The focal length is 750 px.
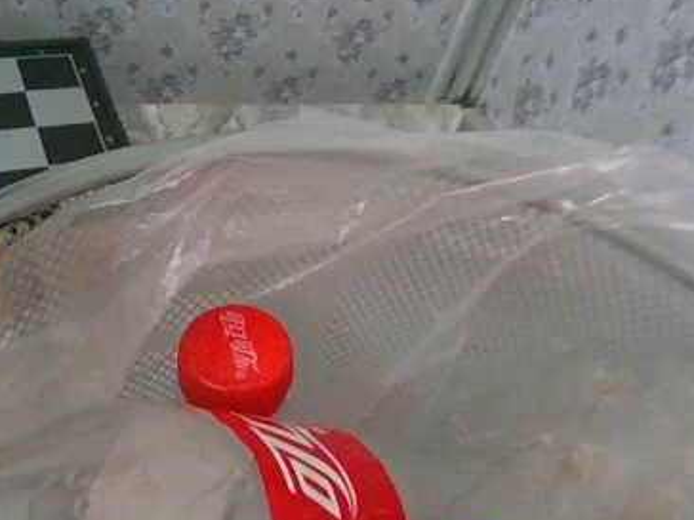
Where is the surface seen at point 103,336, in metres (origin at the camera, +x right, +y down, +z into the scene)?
(-0.055, 0.017, 0.167)

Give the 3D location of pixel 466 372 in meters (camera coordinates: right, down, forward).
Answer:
(0.037, 0.035, 0.230)

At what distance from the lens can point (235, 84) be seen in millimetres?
702

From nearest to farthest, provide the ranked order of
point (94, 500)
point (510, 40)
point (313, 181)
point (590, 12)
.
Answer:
point (94, 500)
point (313, 181)
point (590, 12)
point (510, 40)

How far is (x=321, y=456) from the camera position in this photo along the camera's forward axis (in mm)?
152

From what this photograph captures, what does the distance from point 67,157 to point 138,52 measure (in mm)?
182

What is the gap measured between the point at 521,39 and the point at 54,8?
1.341 feet

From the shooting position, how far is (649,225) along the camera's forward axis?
194mm

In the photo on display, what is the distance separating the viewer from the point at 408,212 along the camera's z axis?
0.20 metres

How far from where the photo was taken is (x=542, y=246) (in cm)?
20.4

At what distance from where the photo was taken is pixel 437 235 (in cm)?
20.4

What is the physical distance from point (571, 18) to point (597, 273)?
1.636ft

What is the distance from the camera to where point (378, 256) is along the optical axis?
0.670 ft

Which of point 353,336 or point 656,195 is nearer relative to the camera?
point 656,195

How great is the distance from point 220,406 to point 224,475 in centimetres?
4.8

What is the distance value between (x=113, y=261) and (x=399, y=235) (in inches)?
2.99

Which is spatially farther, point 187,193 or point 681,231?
point 681,231

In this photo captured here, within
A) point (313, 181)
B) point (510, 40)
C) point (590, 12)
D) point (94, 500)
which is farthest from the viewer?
point (510, 40)

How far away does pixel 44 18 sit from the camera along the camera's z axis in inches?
23.41

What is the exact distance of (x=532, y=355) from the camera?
0.22m

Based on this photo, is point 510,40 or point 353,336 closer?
point 353,336

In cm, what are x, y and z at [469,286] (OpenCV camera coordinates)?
(3.5, 0.8, 21.4)

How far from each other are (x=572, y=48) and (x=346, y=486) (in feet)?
1.87
